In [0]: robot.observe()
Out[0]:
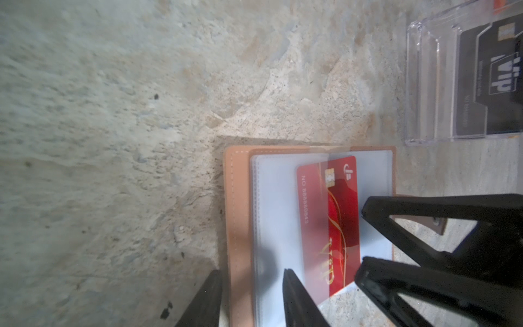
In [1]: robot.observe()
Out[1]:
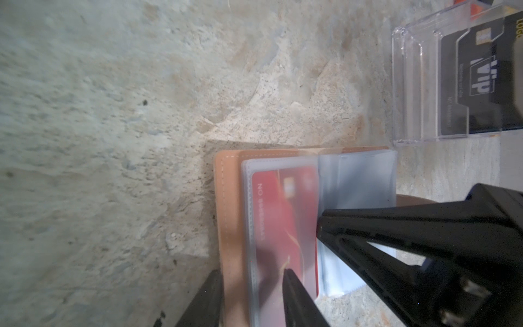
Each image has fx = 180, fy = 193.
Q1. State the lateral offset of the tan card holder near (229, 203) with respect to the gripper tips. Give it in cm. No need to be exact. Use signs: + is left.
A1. +1

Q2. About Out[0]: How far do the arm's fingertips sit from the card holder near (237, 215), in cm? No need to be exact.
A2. 3

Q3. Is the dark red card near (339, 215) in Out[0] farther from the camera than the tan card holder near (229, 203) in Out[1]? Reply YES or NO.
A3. YES

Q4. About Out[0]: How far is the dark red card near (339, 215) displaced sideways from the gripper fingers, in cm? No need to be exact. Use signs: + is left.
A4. -6

